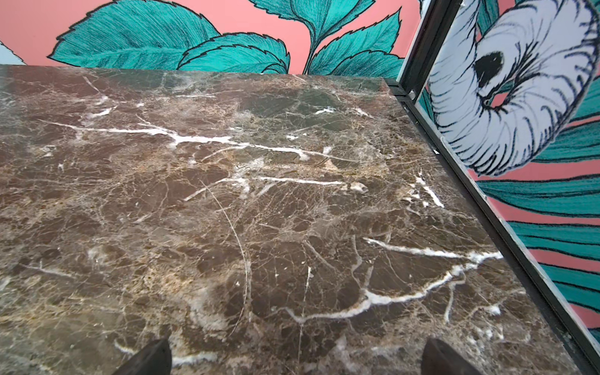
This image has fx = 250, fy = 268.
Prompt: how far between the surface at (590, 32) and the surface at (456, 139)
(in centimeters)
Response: Estimated: 15.7 centimeters.

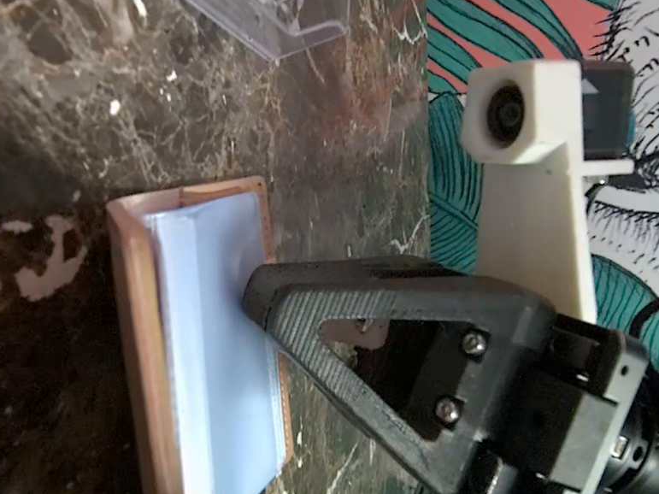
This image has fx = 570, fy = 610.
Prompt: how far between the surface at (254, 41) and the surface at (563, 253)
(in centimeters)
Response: Estimated: 12.8 centimeters.

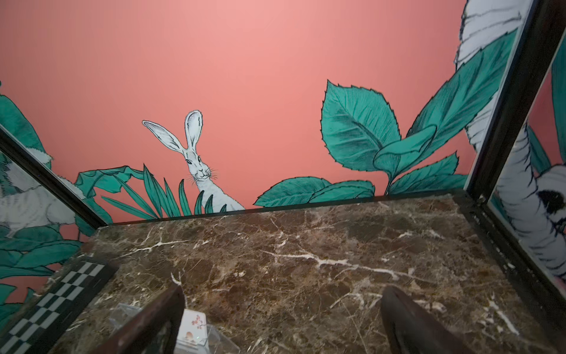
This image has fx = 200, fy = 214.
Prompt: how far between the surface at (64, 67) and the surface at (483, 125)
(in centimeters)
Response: Estimated: 88.9 centimeters.

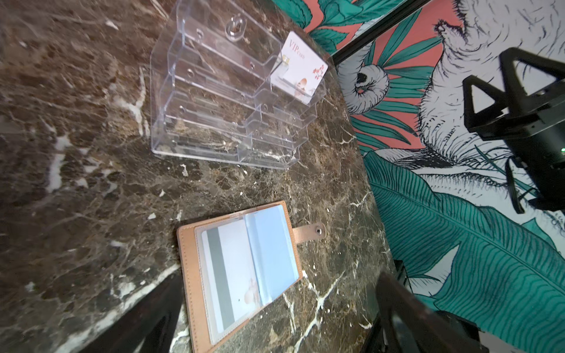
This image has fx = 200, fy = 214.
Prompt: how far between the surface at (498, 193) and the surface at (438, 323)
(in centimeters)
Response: Estimated: 69.9 centimeters.

